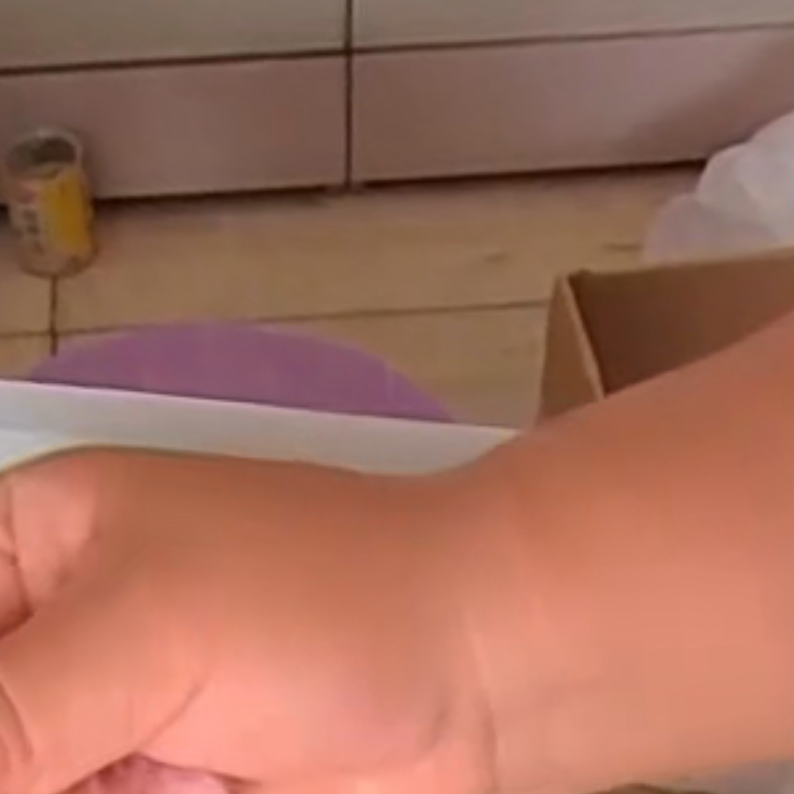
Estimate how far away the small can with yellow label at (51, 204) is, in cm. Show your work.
Endpoints: (40, 130), (61, 277)
Physical span ≈ 11.6 cm
Span in pixels = √((61 - 40)² + (277 - 130)²) = 148 px
Focal length ≈ 1510 px
Distance from the camera = focal length · physical span / span in pixels = 1510 · 11.6 / 148 = 118.4 cm
